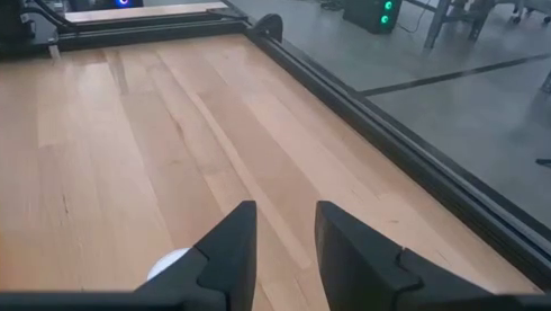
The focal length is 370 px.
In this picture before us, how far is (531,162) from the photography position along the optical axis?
79.19 inches

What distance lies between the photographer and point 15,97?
41.8cm

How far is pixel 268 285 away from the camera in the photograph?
25.8cm

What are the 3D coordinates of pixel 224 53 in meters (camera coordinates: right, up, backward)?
(-0.082, 0.161, -0.578)

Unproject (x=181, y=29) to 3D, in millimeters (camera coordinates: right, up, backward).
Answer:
(-158, 210, -604)

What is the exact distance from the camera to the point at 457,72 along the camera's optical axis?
2.871 m

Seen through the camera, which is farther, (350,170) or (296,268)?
(350,170)

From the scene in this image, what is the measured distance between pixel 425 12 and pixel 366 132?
12.247 feet

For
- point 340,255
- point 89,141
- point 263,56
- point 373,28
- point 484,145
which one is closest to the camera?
point 340,255

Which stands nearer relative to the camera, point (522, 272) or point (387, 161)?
point (522, 272)

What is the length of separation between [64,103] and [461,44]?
365.4 cm

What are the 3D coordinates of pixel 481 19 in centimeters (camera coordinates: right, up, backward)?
(191.8, 126.3, -351.7)

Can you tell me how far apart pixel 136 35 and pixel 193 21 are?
0.365ft

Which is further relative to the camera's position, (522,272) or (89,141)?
(89,141)

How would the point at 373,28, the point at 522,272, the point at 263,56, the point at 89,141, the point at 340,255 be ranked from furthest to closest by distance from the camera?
1. the point at 373,28
2. the point at 263,56
3. the point at 89,141
4. the point at 522,272
5. the point at 340,255

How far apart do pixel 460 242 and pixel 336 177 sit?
0.119 m

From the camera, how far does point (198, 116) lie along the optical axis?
42.5cm

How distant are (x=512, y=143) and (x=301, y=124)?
2161 mm

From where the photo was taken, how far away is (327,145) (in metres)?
0.404

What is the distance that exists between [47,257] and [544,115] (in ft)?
9.594

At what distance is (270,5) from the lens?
381.5 cm

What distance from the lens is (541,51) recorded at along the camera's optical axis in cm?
341.1

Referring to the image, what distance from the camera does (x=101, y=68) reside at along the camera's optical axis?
50.0 centimetres
